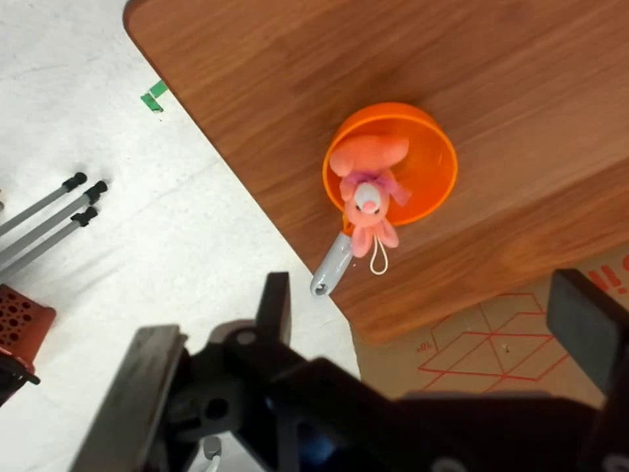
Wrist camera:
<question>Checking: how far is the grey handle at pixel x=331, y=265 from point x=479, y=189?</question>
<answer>roughly 12.3 centimeters</answer>
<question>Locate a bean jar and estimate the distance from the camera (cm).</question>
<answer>no bean jar in this image</answer>
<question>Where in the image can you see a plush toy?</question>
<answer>x=369, y=158</answer>
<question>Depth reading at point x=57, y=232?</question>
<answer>roughly 126.1 centimeters</answer>
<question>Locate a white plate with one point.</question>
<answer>not in view</answer>
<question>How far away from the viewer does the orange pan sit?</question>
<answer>roughly 32.0 centimeters</answer>
